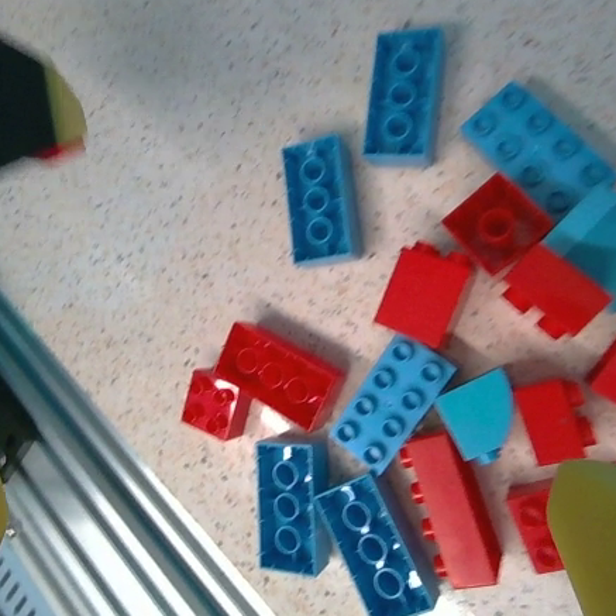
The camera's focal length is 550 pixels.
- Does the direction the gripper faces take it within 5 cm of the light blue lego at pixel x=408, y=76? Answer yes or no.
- no
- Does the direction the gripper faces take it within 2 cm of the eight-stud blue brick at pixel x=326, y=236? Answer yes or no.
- no
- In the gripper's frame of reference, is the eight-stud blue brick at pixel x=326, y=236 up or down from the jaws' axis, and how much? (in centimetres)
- down 3.3 cm
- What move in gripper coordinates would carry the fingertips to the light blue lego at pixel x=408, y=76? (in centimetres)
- right 6.6 cm, up 4.4 cm, forward 21.7 cm
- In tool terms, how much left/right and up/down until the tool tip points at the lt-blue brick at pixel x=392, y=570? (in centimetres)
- right 5.5 cm, down 15.6 cm
